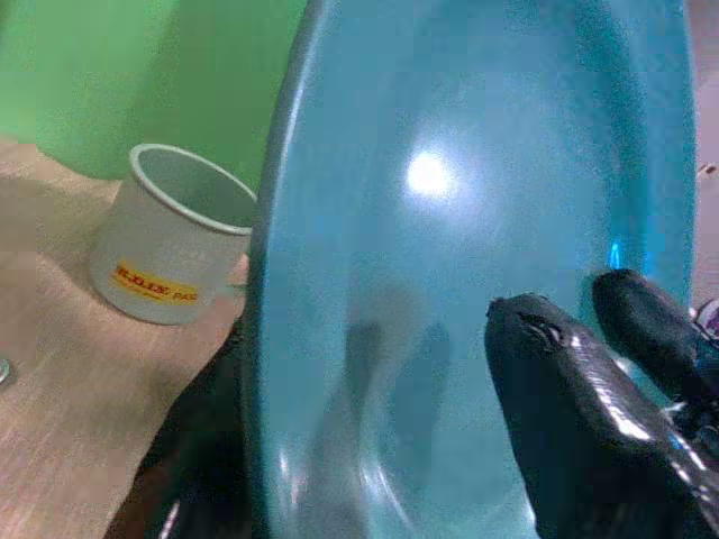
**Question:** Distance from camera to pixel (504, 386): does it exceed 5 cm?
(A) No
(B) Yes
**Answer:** B

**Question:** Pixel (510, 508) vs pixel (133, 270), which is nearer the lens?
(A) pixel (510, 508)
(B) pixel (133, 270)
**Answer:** A

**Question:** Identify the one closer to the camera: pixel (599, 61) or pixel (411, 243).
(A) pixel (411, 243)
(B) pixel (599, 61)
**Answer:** A

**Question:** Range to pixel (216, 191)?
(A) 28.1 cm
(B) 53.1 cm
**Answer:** A

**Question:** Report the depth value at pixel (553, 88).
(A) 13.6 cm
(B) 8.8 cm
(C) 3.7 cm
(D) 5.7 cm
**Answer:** A

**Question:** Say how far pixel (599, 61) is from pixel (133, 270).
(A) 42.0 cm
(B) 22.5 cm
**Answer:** B

